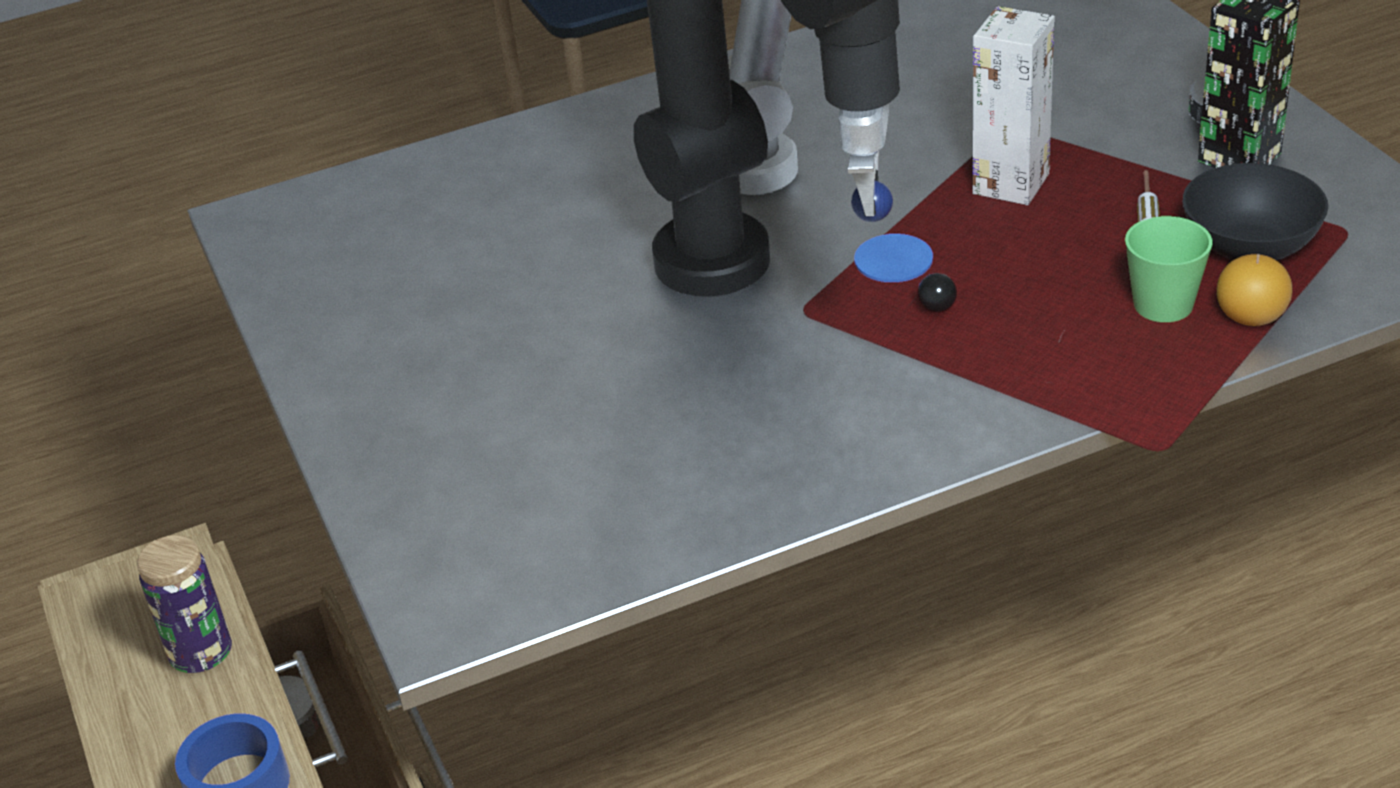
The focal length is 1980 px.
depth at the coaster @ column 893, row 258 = 223cm
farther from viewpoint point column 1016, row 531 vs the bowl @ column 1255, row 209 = Point column 1016, row 531
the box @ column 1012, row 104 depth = 222cm
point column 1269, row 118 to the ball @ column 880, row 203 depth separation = 39cm
